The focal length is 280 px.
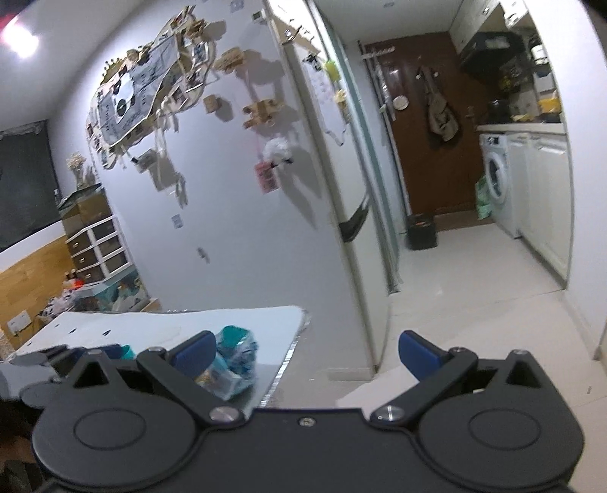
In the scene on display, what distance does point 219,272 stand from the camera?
116.2 centimetres

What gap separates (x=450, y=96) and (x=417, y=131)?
1.760 feet

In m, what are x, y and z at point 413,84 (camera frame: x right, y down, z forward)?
(1.018, -1.769, 2.250)

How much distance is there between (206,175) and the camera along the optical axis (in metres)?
0.981

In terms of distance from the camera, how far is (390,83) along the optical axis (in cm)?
231.1

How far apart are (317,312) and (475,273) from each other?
1210mm

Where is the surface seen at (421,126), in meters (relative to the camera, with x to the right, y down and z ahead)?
(1.095, -1.347, 2.403)

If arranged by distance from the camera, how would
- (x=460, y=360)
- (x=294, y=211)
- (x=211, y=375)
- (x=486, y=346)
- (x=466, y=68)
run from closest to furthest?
(x=460, y=360) → (x=211, y=375) → (x=294, y=211) → (x=486, y=346) → (x=466, y=68)

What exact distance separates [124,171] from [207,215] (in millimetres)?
559

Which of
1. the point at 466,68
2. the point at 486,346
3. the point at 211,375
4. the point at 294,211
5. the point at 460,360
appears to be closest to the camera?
the point at 460,360

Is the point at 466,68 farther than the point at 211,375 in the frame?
Yes

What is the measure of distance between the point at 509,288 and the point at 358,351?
1036 millimetres

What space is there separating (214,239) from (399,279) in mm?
1240

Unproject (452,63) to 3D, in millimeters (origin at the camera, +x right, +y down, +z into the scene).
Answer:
(1411, -1982, 2019)

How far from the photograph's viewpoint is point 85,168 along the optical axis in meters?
1.129

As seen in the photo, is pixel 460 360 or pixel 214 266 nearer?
pixel 460 360

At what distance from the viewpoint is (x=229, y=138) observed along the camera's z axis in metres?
0.891

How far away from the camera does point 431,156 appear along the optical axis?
2494 mm

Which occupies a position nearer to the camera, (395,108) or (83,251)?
(83,251)

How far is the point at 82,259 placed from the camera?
3.803ft

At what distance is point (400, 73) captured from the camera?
224.1cm

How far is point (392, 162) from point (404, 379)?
198.8 cm

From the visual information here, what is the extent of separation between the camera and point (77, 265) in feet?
3.913
